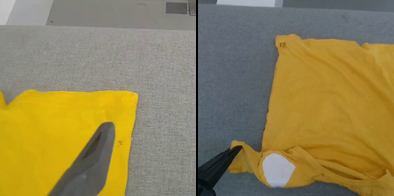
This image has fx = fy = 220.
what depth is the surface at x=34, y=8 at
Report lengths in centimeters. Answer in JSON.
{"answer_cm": 76.9}
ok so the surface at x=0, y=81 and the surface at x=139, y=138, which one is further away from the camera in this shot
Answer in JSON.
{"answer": "surface at x=0, y=81"}
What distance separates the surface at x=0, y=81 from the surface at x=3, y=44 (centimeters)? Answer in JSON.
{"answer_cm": 6.1}
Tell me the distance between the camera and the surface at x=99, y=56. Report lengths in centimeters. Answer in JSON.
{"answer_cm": 27.2}
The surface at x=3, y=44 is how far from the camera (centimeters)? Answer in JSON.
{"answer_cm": 31.5}
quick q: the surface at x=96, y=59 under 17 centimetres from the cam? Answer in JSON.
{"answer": false}
